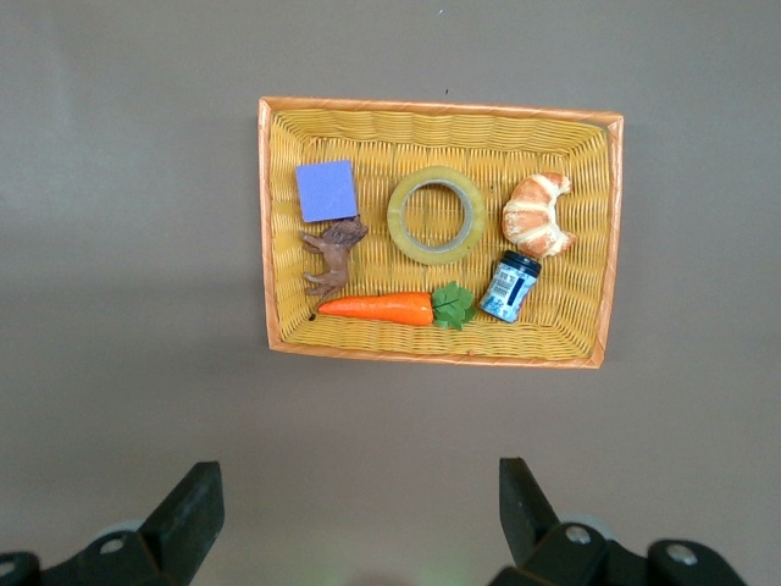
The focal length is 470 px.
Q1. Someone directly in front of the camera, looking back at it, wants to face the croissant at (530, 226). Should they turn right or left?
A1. left

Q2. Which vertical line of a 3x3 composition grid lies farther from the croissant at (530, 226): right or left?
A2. left

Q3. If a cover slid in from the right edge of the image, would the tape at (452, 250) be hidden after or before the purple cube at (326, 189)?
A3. before

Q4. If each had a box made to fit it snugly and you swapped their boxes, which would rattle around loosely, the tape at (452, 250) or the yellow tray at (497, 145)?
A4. the tape

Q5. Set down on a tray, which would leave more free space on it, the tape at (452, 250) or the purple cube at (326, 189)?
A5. the purple cube

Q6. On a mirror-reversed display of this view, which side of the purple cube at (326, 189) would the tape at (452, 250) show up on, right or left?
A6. left

